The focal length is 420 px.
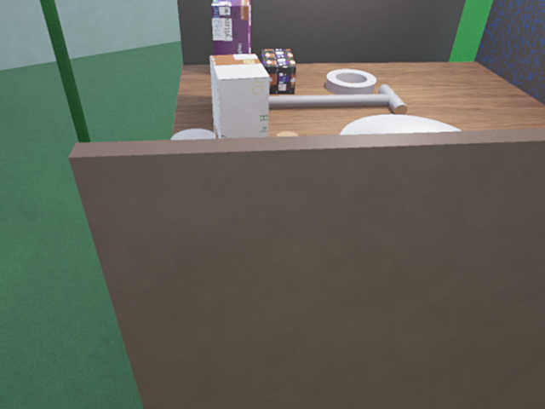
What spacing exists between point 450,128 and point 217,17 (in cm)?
46.5

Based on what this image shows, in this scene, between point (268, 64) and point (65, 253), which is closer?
point (268, 64)

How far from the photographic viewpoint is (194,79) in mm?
1014

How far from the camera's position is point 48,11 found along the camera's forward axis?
5.332 ft

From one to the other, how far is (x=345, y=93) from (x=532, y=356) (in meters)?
0.644

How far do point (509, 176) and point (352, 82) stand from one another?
754mm

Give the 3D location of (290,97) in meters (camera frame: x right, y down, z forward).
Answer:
(0.038, -0.224, 0.879)

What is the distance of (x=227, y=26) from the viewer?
2.273 ft

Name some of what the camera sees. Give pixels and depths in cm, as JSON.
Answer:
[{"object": "hammer", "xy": [342, 100], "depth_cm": 88.9}, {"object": "box", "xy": [279, 71], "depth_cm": 92.1}]

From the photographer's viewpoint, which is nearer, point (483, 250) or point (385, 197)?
point (385, 197)

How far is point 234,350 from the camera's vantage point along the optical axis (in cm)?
42.2

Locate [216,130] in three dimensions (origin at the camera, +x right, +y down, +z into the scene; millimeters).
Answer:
(-82, -108, 616)

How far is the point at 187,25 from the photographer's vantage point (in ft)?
3.953

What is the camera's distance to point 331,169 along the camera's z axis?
0.306 meters

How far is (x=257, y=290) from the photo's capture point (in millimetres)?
373

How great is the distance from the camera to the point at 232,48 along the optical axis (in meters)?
0.714

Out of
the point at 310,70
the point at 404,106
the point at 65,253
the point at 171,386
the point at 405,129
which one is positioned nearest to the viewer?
the point at 171,386

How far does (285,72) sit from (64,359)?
109.6 cm
